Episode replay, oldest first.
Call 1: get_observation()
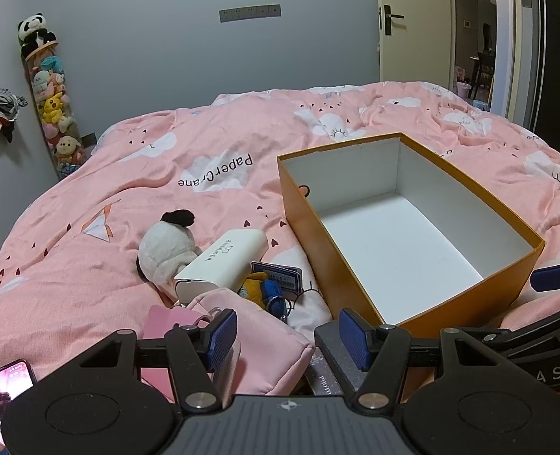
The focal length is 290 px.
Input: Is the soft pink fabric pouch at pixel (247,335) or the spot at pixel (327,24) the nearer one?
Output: It looks like the soft pink fabric pouch at pixel (247,335) is nearer.
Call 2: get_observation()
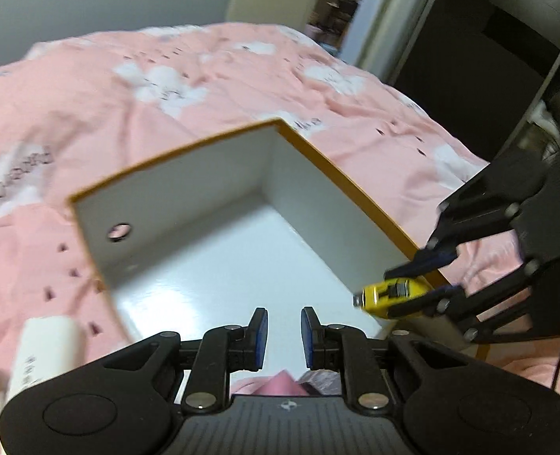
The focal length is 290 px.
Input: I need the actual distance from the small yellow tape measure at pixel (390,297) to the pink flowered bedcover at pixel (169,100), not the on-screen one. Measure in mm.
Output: approx 507 millimetres
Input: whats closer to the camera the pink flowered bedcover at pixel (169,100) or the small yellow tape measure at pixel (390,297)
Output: The small yellow tape measure is the nearer one.
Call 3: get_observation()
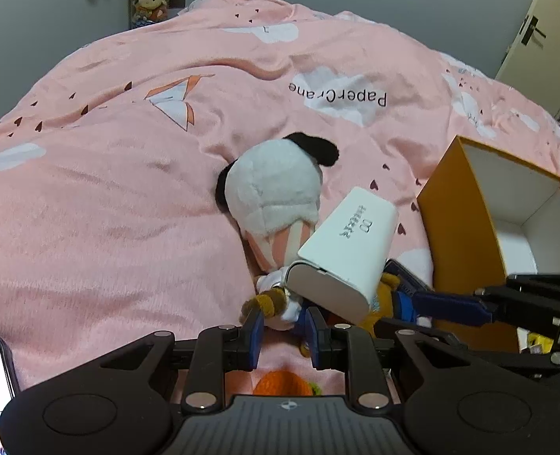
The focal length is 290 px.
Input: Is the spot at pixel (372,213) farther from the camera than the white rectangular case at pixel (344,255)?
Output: Yes.
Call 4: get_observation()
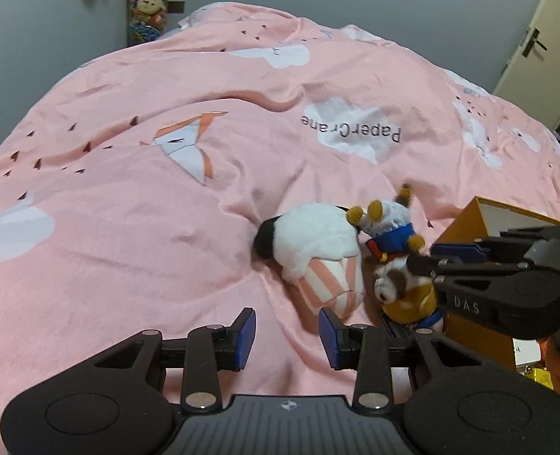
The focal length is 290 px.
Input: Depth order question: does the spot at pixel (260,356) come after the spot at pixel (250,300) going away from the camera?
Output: No.
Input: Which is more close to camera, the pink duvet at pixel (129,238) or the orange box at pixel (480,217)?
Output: The pink duvet sits closer.
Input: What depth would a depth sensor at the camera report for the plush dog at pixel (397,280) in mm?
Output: It's roughly 233 millimetres from the lens.
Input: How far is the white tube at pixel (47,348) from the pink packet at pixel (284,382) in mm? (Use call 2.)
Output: Roughly 196 millimetres in a straight line.
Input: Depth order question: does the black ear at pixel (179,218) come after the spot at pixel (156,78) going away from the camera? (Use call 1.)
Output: No.
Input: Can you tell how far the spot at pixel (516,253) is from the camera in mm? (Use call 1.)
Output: 262 millimetres or so.
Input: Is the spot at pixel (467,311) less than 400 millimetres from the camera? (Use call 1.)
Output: Yes.
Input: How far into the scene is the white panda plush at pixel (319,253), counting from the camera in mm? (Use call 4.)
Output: The camera is 224 millimetres from the white panda plush at pixel (319,253).
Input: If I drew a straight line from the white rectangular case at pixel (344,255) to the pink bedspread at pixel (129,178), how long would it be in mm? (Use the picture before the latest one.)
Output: Approximately 168 millimetres.
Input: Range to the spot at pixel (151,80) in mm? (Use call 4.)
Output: 366 millimetres from the camera.
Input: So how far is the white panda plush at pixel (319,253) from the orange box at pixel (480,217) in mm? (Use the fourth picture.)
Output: Roughly 179 millimetres in a straight line.
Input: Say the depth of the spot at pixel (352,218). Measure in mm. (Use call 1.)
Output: 468 millimetres from the camera.
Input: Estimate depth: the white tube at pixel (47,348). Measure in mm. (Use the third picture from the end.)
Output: The depth is 165 millimetres.
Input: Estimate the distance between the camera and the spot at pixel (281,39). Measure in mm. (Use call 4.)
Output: About 658 millimetres from the camera.
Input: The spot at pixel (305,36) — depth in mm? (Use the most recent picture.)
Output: Somewhere near 689 millimetres.
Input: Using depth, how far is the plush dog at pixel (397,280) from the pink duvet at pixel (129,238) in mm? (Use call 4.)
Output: About 215 millimetres apart.
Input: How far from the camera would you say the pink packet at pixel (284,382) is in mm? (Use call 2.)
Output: Close to 206 millimetres.
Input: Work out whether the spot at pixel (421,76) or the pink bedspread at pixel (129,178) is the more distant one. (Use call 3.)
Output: Farther: the spot at pixel (421,76)
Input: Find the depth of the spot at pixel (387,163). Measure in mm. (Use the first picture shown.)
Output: Roughly 471 millimetres from the viewpoint.
